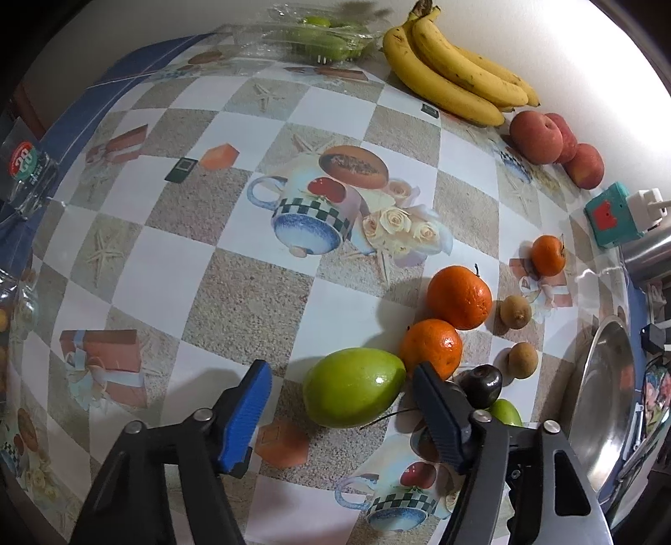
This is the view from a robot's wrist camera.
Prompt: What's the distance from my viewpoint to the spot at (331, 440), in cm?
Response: 13.0 centimetres

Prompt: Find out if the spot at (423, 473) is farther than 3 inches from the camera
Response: Yes

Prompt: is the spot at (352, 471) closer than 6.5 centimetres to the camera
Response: No

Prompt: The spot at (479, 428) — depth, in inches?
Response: 2.6 inches

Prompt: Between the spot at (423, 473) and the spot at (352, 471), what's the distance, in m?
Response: 0.048 metres

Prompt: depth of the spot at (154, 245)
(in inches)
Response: 5.4 inches

